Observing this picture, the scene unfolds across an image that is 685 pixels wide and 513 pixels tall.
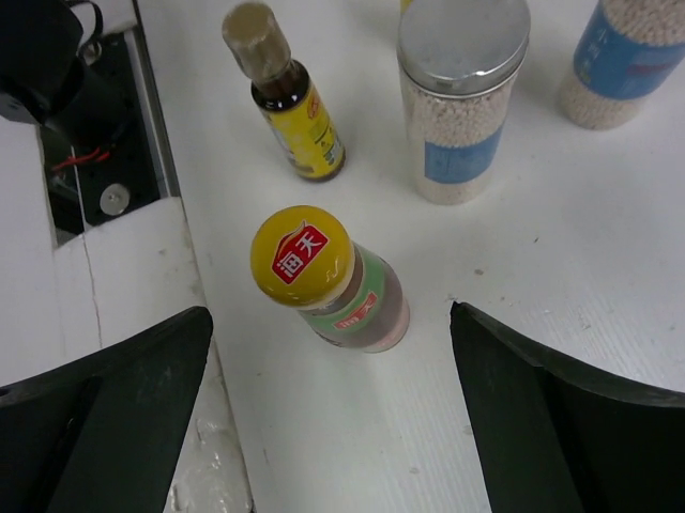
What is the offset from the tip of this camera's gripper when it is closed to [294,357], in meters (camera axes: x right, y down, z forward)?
(-0.032, 0.053, 0.164)

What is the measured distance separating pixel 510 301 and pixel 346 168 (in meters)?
0.16

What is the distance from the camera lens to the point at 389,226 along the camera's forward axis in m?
0.32

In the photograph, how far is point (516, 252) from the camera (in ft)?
0.98

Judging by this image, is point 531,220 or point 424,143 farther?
point 531,220

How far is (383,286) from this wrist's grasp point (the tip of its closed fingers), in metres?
0.04

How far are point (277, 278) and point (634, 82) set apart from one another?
0.26 meters

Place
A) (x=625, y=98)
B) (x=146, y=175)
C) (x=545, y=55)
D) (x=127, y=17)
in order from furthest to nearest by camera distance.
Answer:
(x=127, y=17) > (x=146, y=175) > (x=545, y=55) > (x=625, y=98)

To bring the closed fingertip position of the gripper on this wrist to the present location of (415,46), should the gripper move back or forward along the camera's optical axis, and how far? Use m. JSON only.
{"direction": "forward", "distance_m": 0.037}

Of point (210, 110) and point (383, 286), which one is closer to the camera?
point (383, 286)

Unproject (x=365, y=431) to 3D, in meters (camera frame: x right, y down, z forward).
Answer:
(0.014, 0.119, 0.292)

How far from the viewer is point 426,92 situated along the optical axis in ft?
0.63

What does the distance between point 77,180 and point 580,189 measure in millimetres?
426

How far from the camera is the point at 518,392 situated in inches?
3.60

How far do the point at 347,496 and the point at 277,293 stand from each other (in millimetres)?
216

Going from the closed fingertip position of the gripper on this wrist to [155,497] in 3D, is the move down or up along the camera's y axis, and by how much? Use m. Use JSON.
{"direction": "down", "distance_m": 0.042}

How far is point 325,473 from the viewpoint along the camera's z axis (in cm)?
29.0

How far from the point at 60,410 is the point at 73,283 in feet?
1.14

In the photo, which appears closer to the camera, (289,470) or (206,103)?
(289,470)

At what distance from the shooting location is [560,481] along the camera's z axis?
7.4 cm

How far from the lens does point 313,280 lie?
0.13 meters

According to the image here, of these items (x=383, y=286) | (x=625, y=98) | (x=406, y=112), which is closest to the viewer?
(x=383, y=286)

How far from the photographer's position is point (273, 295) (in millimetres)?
131

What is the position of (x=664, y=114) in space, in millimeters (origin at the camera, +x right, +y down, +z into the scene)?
(230, -104, 301)

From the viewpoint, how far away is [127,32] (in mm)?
426

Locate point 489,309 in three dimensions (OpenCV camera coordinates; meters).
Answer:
(0.101, 0.035, 0.295)

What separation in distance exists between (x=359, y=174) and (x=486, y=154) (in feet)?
0.38
